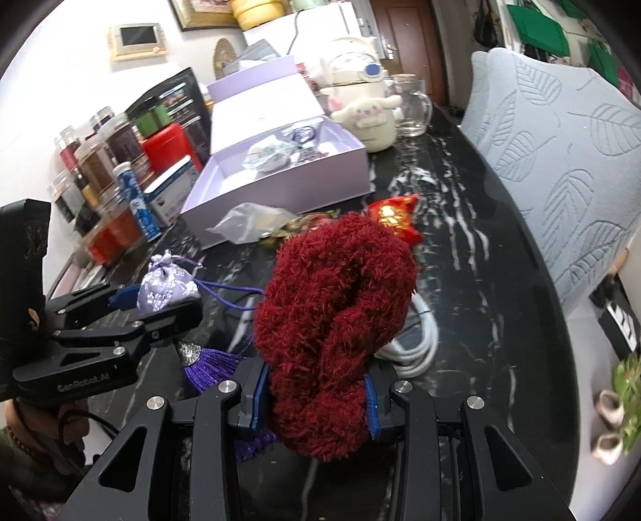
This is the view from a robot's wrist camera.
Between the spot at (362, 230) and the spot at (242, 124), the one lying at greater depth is the spot at (242, 124).
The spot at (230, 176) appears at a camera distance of 0.428 metres.
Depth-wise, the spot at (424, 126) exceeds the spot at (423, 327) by 0.194 metres.
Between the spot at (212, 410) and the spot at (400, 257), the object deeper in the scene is the spot at (400, 257).
